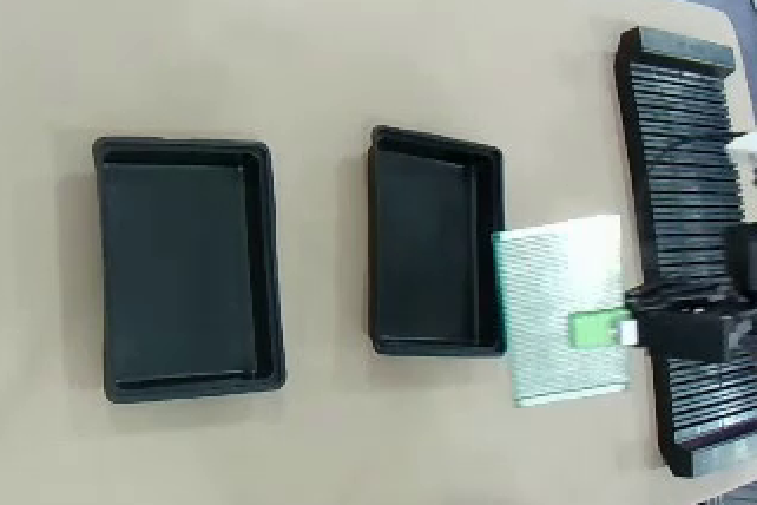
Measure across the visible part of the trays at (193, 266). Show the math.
Actual size ≈ 13.1 cm
Opposite edges: (103, 271), (277, 262)
Size in the image = √((277 - 103)² + (271 - 262)²) = 174 px
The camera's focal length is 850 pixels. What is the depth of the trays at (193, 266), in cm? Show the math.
Depth = focal length · actual size / size in the image = 850 · 13.1 / 174 = 64.0 cm
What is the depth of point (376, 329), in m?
0.675
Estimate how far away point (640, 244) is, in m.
0.841
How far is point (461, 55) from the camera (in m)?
0.756
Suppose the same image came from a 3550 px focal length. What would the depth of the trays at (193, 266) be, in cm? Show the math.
Depth = focal length · actual size / size in the image = 3550 · 13.1 / 174 = 267.3 cm
